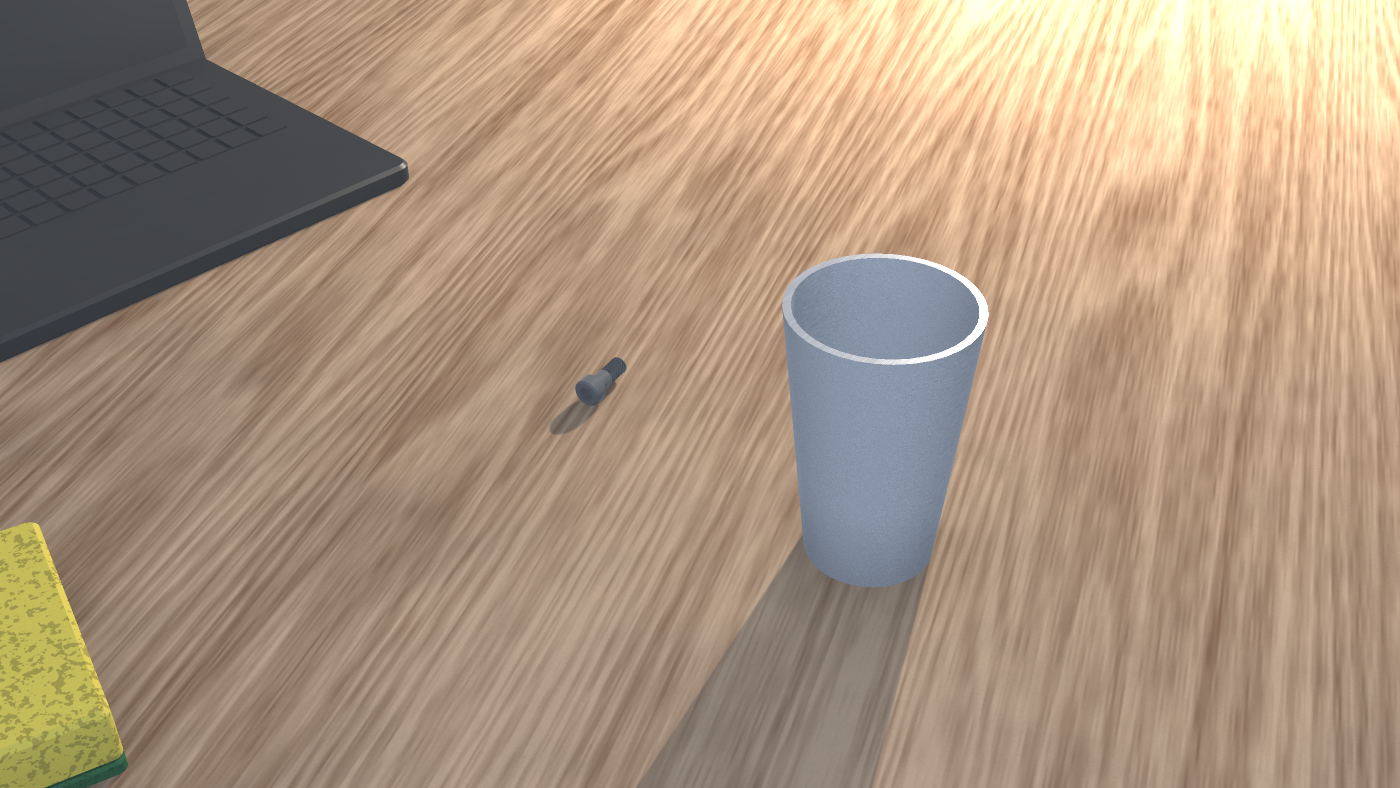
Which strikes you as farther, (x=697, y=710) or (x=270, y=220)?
(x=270, y=220)

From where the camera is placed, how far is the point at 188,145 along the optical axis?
85.6 cm

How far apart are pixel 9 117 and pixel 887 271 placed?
56.2 centimetres

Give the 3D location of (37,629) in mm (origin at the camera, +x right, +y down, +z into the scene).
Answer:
(-224, 80, 531)

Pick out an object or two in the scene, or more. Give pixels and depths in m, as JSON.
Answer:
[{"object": "cup", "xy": [878, 408], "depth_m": 0.527}]

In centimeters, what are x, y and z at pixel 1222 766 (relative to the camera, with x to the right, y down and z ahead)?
(17.1, 12.2, 51.5)

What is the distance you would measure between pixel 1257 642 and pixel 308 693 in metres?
0.34

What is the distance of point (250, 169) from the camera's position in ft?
2.74

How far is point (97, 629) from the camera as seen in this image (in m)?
0.57

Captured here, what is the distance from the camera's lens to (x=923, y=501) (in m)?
0.56

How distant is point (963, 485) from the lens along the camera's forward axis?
2.081 ft

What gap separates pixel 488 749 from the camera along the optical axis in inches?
20.63

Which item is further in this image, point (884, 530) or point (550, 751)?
point (884, 530)

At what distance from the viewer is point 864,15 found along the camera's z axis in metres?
1.03

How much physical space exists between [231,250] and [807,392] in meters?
0.36

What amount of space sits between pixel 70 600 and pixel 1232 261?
0.55m

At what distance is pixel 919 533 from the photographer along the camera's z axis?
0.57 m

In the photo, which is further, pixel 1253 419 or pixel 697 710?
pixel 1253 419
